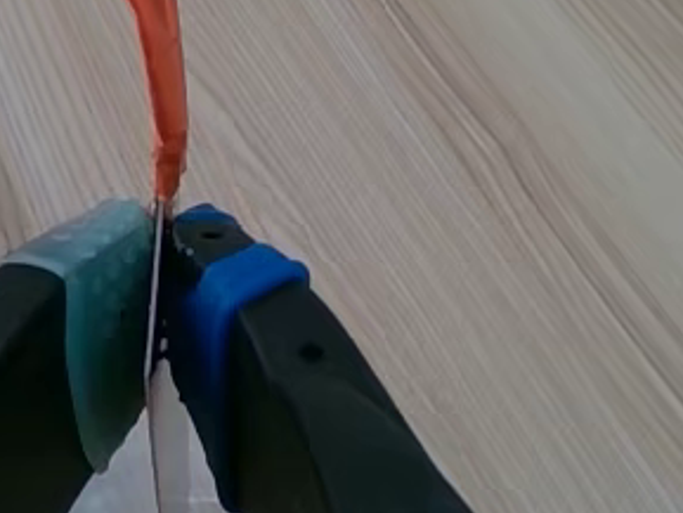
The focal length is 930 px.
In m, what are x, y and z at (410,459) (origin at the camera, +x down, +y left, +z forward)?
(0.016, -0.005, 0.075)

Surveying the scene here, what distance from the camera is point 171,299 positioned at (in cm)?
11.8

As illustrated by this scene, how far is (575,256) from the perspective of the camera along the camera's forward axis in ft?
1.164

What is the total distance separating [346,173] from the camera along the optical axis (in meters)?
0.353

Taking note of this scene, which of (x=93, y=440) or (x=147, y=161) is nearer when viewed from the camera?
(x=93, y=440)

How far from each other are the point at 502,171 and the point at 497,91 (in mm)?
41

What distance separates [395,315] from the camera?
328mm

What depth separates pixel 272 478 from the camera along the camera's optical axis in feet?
0.292

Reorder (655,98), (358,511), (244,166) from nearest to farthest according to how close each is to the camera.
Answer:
(358,511) < (244,166) < (655,98)

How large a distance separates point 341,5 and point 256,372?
1.072 ft

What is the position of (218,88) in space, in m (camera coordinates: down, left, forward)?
(-0.066, 0.049, 0.361)

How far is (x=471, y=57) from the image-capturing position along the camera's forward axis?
39.5 cm

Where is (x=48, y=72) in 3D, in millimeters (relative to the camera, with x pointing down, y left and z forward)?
(-72, 114, 350)

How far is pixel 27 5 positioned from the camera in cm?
36.4

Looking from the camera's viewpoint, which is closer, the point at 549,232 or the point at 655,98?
the point at 549,232

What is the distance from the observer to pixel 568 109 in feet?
1.282

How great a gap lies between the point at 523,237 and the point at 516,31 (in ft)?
0.345

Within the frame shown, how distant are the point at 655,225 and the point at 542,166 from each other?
0.048 metres

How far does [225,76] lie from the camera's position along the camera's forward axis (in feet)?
1.199

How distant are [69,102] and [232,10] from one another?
0.272 ft

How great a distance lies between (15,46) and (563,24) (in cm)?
23.6

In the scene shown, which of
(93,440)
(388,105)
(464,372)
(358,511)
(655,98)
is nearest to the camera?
(358,511)

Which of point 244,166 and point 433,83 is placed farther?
point 433,83
